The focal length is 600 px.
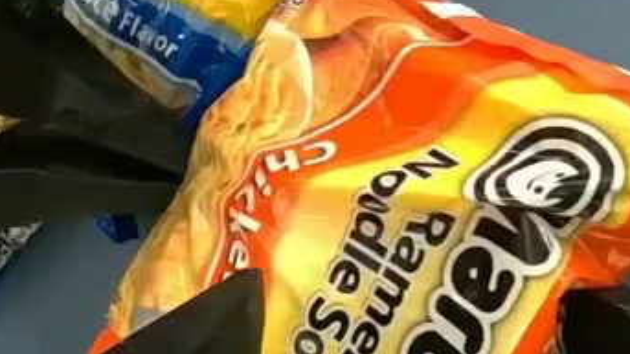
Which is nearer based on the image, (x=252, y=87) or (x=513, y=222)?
(x=513, y=222)

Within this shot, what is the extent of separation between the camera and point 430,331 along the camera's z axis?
0.09 m

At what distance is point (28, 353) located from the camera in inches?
8.66

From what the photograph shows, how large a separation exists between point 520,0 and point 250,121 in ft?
0.23

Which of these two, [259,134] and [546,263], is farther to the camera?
[259,134]

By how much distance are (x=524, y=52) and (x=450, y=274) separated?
39mm

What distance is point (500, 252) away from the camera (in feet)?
0.28

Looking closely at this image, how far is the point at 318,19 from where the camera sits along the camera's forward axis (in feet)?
0.42

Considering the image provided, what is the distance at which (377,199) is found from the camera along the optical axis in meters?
0.10

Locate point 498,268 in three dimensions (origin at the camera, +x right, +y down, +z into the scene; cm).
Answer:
(2.7, 1.4, 8.6)

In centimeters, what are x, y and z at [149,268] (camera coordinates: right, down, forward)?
(-3.8, 2.2, 14.3)

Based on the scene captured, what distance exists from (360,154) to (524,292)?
0.04m

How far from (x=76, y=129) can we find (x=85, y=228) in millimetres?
79

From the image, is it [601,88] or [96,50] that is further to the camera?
[96,50]

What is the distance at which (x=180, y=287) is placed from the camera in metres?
0.13

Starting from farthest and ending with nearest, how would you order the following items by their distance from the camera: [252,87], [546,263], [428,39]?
[252,87] > [428,39] > [546,263]

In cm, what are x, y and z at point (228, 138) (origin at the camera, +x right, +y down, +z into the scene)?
(-1.9, -0.8, 13.5)

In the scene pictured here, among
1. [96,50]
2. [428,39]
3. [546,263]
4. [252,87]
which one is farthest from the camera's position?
[96,50]

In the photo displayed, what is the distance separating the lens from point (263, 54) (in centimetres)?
13.7

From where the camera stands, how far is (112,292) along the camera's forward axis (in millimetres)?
200

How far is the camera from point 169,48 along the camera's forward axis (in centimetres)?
16.7

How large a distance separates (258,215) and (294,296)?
0.02m

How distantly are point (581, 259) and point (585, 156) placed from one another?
1.5cm
